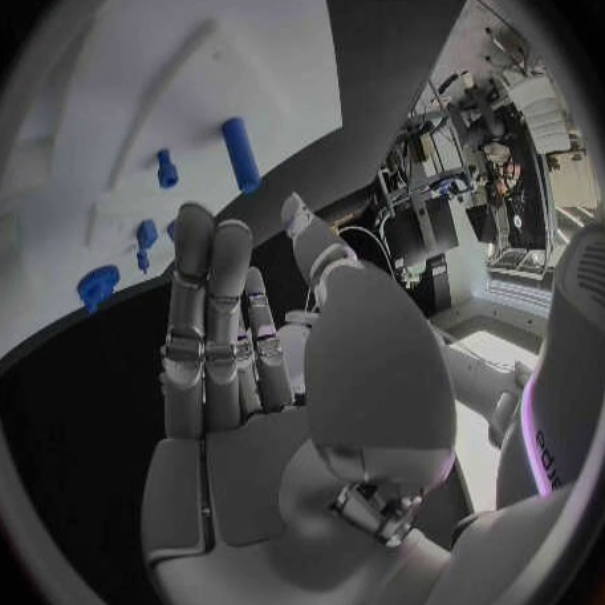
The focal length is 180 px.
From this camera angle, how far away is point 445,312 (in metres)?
2.63

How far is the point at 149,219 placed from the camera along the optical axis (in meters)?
0.13

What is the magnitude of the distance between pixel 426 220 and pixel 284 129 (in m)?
1.18

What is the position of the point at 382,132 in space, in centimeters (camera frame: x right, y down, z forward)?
(12.2, -20.5, 20.7)

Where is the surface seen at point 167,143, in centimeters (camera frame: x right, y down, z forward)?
(-8.4, -8.1, 7.5)

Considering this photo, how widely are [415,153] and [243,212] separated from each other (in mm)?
1299

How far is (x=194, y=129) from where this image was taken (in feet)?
0.26

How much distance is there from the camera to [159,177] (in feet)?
0.26

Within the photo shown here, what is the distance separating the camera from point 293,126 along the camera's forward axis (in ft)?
0.44

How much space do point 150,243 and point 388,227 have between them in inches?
50.96

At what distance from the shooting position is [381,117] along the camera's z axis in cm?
16.9

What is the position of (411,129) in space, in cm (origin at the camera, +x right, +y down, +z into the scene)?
(69.8, -87.3, 80.3)

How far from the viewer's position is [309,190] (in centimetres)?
34.9

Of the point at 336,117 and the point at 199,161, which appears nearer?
the point at 199,161

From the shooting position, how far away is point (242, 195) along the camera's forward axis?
227 millimetres

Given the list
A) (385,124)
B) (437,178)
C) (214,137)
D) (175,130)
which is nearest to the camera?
(175,130)

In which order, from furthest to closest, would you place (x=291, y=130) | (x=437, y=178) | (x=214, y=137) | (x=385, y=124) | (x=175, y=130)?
1. (x=437, y=178)
2. (x=385, y=124)
3. (x=291, y=130)
4. (x=214, y=137)
5. (x=175, y=130)

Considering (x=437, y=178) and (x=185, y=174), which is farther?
(x=437, y=178)

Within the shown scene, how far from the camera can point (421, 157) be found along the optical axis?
929 mm

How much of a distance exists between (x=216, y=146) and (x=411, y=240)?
1.25 metres

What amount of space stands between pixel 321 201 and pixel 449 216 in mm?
1035

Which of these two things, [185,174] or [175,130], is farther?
[185,174]

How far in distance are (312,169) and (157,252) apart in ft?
0.84
